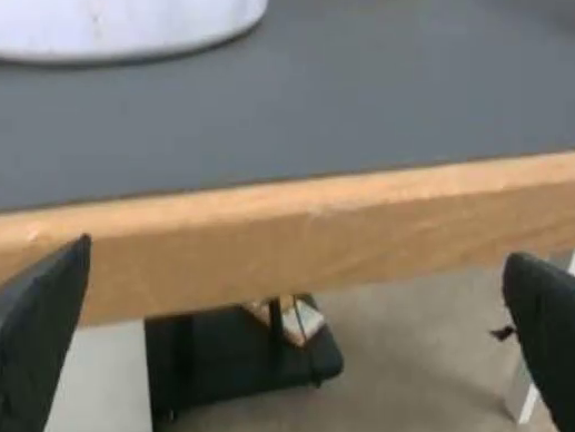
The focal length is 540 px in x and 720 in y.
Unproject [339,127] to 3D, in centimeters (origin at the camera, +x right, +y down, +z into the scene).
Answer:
(1.8, -2.3, 19.4)

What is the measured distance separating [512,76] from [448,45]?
43mm

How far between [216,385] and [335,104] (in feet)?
3.331

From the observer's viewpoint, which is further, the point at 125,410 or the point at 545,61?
the point at 125,410

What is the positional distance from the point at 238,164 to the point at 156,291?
0.131 feet

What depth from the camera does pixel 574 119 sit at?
216 mm

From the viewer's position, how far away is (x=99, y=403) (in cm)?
98.1

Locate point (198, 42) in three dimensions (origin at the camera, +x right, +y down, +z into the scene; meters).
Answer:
(-0.040, -0.058, 0.246)

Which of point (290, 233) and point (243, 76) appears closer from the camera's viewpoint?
point (290, 233)

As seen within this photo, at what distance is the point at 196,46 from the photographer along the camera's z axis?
24.5cm

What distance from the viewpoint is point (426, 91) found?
0.756 ft

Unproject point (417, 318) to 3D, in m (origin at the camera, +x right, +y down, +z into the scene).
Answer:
(0.348, 0.209, 1.465)

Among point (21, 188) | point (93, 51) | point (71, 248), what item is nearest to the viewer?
point (71, 248)

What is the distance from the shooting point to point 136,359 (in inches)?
38.45

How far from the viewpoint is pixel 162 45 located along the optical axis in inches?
9.21

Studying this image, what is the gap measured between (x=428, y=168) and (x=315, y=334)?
3.815ft

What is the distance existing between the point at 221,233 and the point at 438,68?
0.486ft

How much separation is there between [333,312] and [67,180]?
1327mm

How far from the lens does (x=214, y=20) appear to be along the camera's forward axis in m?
0.246

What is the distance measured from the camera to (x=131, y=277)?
5.67 inches

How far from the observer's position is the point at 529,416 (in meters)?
1.219

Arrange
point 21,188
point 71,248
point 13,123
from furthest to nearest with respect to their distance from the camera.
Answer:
point 13,123
point 21,188
point 71,248

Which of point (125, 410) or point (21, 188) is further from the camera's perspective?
point (125, 410)
